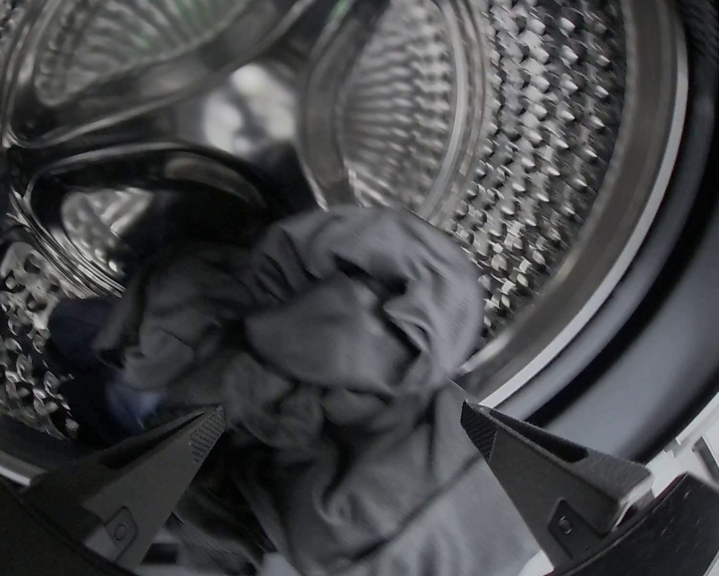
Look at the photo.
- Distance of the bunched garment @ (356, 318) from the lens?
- around 11 cm
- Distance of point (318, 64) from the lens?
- around 15 cm
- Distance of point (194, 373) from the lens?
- around 11 cm
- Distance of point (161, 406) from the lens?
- around 11 cm
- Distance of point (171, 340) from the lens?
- around 12 cm
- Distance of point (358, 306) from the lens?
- around 11 cm
